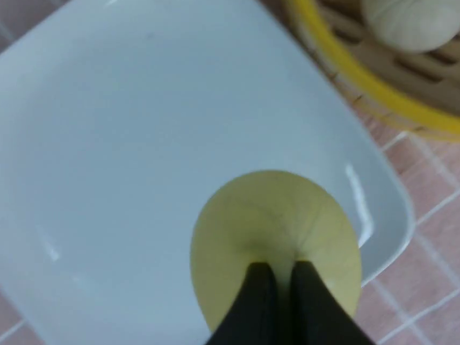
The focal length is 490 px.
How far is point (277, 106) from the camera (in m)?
0.296
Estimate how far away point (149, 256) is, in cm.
30.7
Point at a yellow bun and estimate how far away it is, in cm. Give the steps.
Position in the image: (272, 221)
Opposite edges: (191, 256), (356, 238)
Span in the image = √((356 − 191)² + (256 − 238)²) = 166 px
True span ≈ 4.3 cm
Distance from the camera = focal length × true span ÷ span in the image = 490 × 4.3 ÷ 166 = 12.7 cm
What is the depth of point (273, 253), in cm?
11.3
